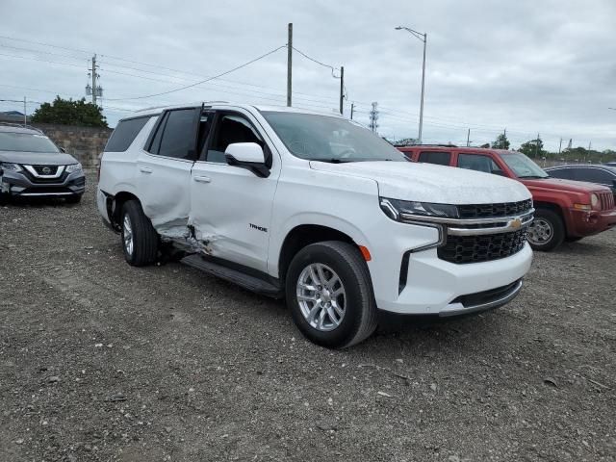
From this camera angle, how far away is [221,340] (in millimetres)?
3820

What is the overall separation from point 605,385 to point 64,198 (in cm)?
1079

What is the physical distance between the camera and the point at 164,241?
17.7ft

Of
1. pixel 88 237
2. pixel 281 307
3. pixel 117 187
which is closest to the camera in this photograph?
pixel 281 307

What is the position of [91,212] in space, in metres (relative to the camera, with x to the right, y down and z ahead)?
(-4.52, -0.39, 10.07)

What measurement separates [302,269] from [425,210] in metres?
1.07

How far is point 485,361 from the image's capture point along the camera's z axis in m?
3.60

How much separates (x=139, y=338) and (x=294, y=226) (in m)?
1.52

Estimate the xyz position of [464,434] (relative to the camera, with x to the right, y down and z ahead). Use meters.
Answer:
(0.88, 1.15, 2.71)

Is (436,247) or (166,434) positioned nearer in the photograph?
(166,434)

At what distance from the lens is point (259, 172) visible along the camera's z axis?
394cm

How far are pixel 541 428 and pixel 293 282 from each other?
190 cm

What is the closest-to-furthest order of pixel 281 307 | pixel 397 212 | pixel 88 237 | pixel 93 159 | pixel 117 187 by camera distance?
pixel 397 212
pixel 281 307
pixel 117 187
pixel 88 237
pixel 93 159

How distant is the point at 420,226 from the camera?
10.1ft

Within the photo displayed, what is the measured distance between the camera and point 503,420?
9.39 ft

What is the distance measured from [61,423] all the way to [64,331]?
136cm

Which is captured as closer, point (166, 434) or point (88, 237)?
point (166, 434)

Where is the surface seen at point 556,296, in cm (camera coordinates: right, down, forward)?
(277, 73, 535)

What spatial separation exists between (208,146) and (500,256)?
112 inches

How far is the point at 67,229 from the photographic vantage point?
8.12 m

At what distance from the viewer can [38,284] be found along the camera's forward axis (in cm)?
508

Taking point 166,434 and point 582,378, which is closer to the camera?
point 166,434

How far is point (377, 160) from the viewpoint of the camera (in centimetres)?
426
